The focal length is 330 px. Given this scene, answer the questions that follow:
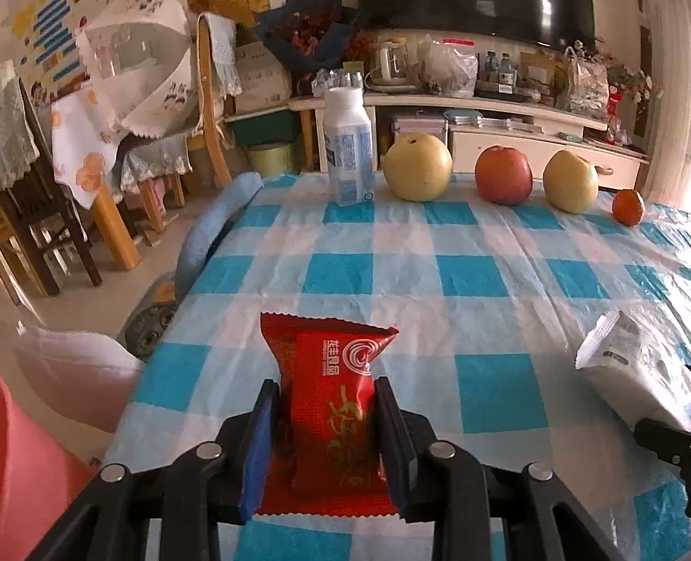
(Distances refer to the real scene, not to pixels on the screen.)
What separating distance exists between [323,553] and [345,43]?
154.1 centimetres

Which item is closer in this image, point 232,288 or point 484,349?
point 484,349

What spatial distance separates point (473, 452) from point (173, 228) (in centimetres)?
158.4

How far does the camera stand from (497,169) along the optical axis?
0.341 metres

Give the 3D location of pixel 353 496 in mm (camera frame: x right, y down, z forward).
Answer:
(4, 70, 92)

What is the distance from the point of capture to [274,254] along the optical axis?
0.310 meters

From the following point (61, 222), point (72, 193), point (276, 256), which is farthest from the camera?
point (61, 222)

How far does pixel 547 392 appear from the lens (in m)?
0.171

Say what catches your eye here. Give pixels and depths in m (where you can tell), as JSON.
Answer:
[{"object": "yellow pear", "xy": [416, 168], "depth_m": 0.344}, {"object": "white bag", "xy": [78, 373], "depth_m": 0.210}, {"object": "white bottle", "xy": [348, 147], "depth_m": 0.337}, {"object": "cabinet", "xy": [492, 138], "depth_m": 1.211}, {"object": "wipe pack", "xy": [638, 362]}, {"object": "red apple", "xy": [503, 175], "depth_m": 0.339}]

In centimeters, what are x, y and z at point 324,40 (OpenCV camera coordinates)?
(-6.6, -96.4, 106.4)

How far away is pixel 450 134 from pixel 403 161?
41.78 inches

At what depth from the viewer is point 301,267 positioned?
0.953 ft

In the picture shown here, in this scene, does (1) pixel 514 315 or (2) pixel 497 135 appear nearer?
(1) pixel 514 315

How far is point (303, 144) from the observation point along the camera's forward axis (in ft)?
4.478

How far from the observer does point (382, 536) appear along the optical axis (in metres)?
0.119

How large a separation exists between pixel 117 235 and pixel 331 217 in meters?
1.155

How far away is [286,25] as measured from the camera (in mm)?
1071

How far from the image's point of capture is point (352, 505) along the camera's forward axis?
91mm
